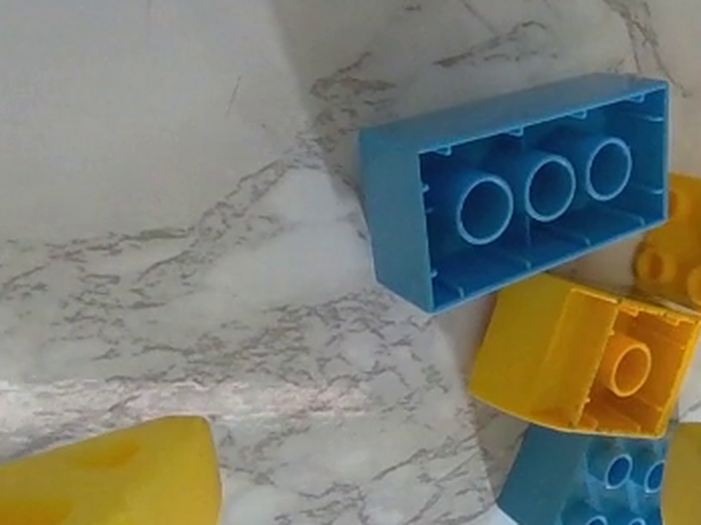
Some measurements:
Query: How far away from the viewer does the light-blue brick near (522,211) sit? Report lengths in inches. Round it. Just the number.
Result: 6
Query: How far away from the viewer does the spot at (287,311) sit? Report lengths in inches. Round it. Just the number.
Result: 6
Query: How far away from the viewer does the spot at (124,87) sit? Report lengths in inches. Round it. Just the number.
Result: 5
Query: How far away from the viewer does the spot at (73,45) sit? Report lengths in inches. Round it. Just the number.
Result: 5
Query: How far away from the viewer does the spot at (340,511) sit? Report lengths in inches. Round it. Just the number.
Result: 7
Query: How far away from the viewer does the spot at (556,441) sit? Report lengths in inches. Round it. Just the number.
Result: 8
